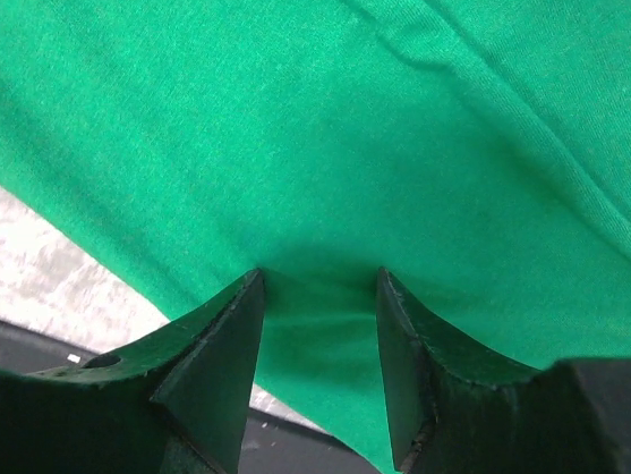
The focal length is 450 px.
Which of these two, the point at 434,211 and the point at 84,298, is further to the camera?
the point at 84,298

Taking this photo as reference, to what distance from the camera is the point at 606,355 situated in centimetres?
15.3

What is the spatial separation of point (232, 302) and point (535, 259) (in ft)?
0.323

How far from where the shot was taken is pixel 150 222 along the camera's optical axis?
0.145m

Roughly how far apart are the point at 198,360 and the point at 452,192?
0.092 meters

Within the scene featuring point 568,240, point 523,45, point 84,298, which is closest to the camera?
point 523,45

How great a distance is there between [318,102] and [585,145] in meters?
0.081

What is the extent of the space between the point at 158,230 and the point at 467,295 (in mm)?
105

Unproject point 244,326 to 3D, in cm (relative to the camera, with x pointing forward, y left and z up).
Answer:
(12.1, 1.9, -2.4)

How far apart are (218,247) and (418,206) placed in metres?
0.066

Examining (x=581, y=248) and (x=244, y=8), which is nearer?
(x=244, y=8)

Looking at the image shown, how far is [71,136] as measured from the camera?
136 mm

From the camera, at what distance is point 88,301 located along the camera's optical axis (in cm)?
16.3

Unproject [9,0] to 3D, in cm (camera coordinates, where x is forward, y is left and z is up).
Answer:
(12.2, 8.3, 6.4)

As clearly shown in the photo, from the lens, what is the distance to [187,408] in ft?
0.253

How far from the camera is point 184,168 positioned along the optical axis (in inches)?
5.42

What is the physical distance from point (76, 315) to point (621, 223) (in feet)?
0.623

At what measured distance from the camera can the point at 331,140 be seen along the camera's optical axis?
0.132 meters

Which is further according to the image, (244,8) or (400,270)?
(400,270)

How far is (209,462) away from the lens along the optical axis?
0.090 metres

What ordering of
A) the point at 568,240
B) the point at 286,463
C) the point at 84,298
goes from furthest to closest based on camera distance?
the point at 286,463 → the point at 84,298 → the point at 568,240

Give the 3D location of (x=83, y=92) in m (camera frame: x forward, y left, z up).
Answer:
(0.131, 0.068, 0.042)

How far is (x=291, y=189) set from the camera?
13.8cm
